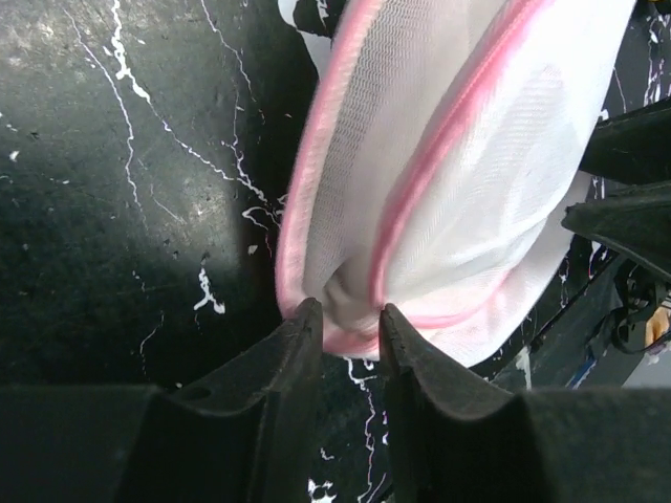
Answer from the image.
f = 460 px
laundry bag (x, y) ... [464, 178]
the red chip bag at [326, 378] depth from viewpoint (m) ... Can't see any red chip bag.
